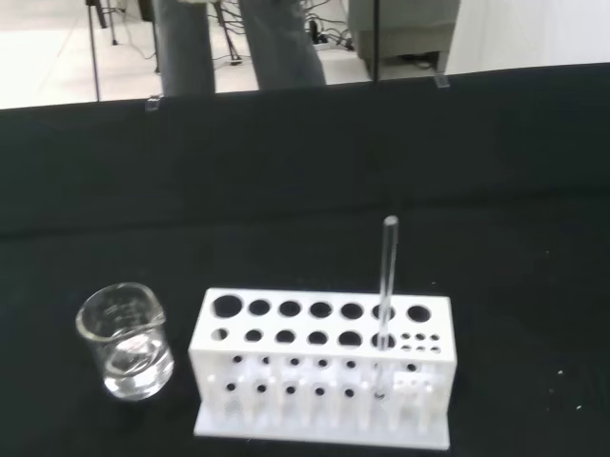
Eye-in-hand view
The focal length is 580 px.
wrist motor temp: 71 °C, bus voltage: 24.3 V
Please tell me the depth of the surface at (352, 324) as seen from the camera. About 51.6 cm
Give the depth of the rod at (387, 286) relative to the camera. About 42.9 cm
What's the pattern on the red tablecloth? The cloth is plain black, not red.
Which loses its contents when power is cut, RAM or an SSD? RAM
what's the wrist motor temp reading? 71 °C
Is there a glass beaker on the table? Yes, there's a glass beaker on the left side of the table.
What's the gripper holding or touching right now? No gripper is visible in this view, and nothing looks held.
